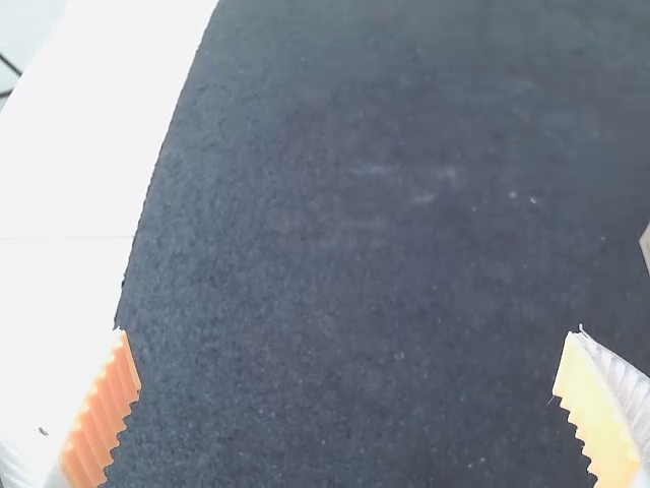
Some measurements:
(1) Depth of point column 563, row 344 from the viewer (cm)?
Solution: Around 34.9 cm.
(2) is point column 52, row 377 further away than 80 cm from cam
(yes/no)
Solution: no
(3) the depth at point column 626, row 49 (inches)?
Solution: About 20.7 in from the camera.
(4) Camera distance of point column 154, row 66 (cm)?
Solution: It's roughly 53.5 cm from the lens.
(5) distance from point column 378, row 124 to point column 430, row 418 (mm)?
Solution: The distance is about 245 mm.
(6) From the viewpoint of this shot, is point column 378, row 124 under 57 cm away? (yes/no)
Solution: yes
